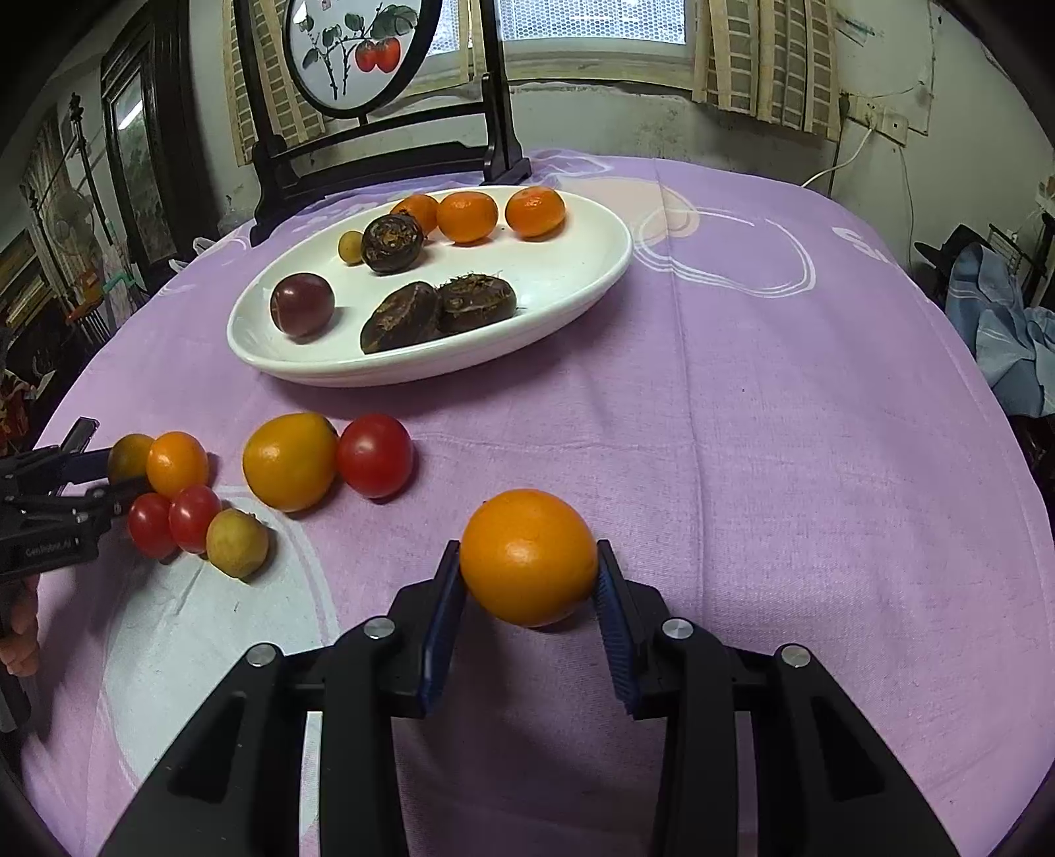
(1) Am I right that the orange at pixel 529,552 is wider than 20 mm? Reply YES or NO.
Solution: YES
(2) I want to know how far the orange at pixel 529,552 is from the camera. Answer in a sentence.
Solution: It's roughly 96 mm from the lens.
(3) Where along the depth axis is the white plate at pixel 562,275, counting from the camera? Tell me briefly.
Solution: Roughly 230 mm from the viewpoint.
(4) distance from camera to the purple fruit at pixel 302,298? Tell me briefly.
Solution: Estimated at 186 mm.
